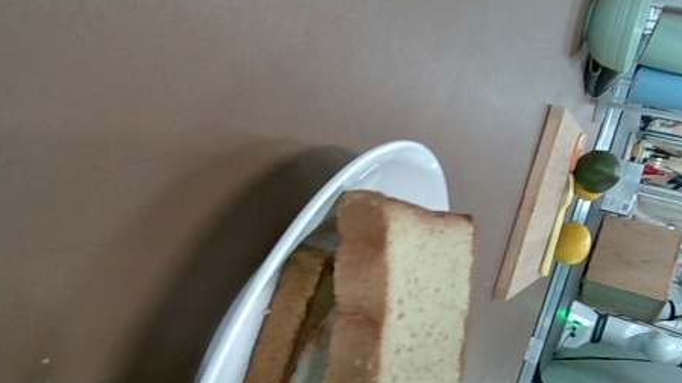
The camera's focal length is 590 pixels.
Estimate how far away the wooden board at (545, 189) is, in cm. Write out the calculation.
Actual size ≈ 23.3 cm
Edge pixels: (514, 293), (568, 113)
Size in pixels = √((568 − 514)² + (293 − 113)²) = 188 px
Distance from the camera = focal length × actual size ÷ size in pixels = 590 × 23.3 ÷ 188 = 73.1 cm
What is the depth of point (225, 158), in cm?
18.8
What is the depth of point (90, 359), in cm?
16.1
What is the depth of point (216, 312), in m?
0.207
